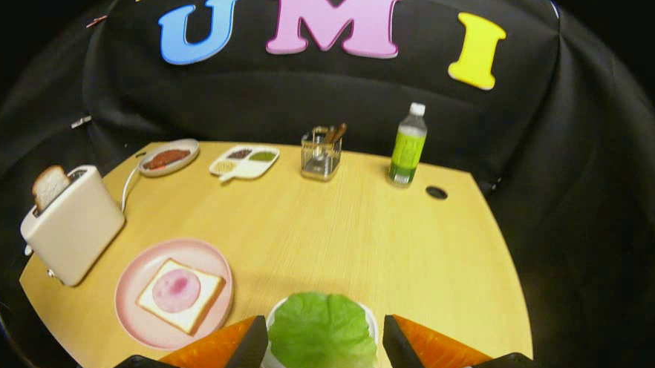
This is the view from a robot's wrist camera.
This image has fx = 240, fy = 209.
Is the point at x=212, y=177 less than 1300 millimeters away from where the picture was taken? Answer in JSON.
Answer: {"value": true}
Give me the depth of the point at x=397, y=222. Report lengths in mm. Answer in JSON.
Answer: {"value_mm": 437}
Need the closer of the point at x=343, y=119 and the point at x=347, y=319 to the camera. Answer in JSON.
Answer: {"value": "point at x=347, y=319"}
How far does the leafy greens near x=323, y=340 lie from the point of view of this shot in mm? Answer in JSON.
Answer: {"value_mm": 223}
